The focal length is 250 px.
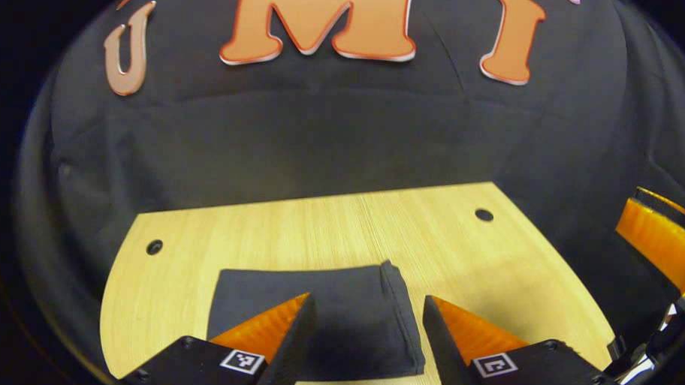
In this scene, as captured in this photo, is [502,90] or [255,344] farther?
[502,90]

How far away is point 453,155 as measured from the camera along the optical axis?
0.590 m

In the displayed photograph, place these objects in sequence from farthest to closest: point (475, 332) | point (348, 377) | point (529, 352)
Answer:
point (348, 377) > point (475, 332) > point (529, 352)

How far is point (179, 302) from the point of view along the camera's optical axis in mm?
355

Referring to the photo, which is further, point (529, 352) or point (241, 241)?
point (241, 241)

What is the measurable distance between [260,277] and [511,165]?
2.531 ft

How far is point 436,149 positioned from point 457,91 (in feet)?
0.594

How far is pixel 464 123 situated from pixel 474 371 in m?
0.590

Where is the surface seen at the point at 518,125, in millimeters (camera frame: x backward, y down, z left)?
(-513, -222, -480)

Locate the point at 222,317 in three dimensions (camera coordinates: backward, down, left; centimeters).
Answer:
(-34.0, 24.7, 22.5)

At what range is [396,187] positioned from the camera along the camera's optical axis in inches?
25.87

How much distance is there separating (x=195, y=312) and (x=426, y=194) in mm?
666

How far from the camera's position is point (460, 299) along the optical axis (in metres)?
0.366

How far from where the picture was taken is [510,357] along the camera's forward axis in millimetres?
58

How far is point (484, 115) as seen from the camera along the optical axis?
0.495 meters

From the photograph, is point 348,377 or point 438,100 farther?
point 438,100

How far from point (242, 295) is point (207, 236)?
0.217 m

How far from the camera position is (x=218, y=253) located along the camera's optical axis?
18.63 inches

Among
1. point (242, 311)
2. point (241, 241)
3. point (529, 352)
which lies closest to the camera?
point (529, 352)

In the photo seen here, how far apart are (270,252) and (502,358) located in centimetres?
48.2

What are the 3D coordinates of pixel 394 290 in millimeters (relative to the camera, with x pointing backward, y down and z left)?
(-385, 196, -89)

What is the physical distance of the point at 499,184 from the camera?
674 millimetres

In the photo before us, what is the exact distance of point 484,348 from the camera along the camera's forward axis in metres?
0.076
